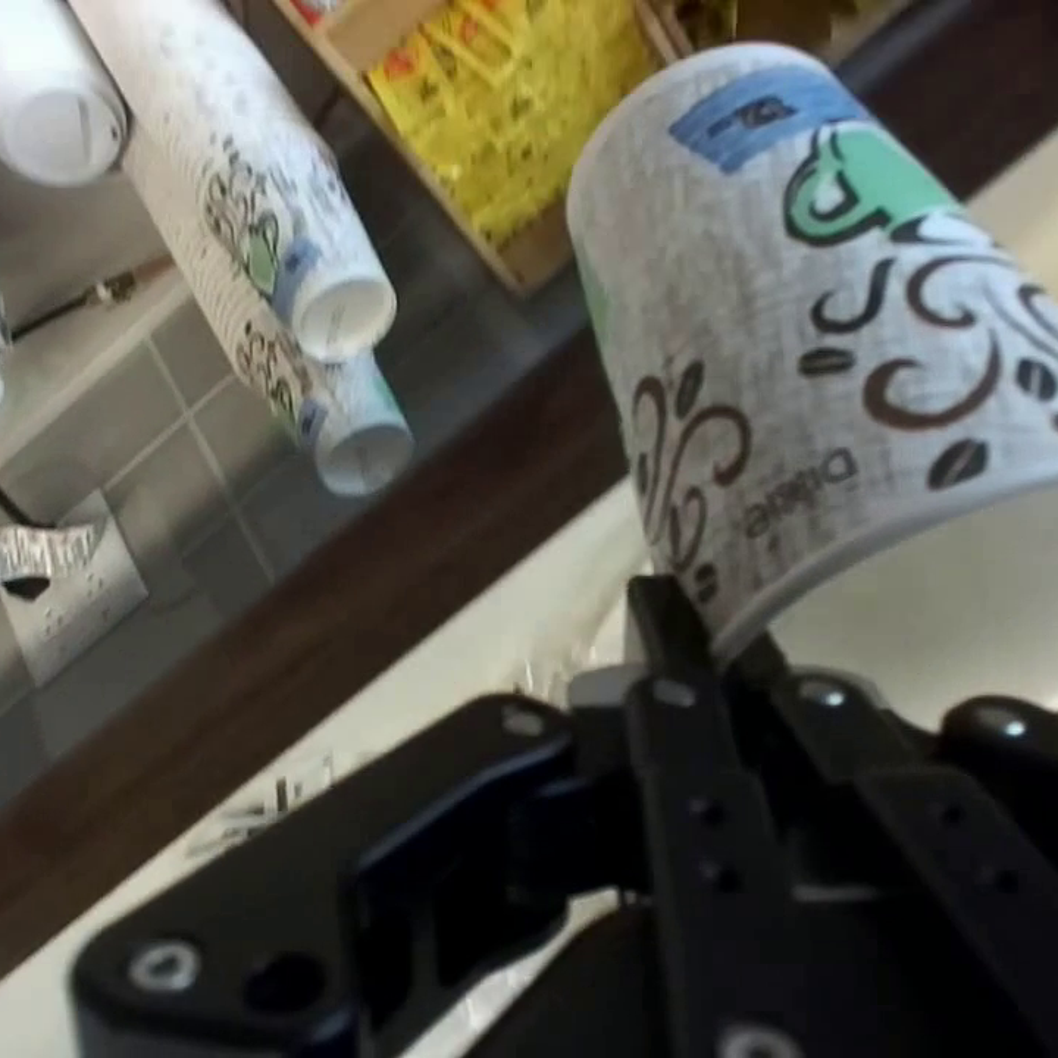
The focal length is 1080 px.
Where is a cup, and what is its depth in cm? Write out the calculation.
Location: (860, 324)
Endpoints: (697, 609), (1011, 256)
Apparent size = sqrt((1011 - 697)^2 + (609 - 256)^2) = 472 px
True size ≈ 6.8 cm
Distance = focal length * true size / apparent size = 1080 * 6.8 / 472 = 15.6 cm
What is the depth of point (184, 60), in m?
0.623
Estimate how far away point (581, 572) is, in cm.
35.6
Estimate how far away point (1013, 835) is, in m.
0.094
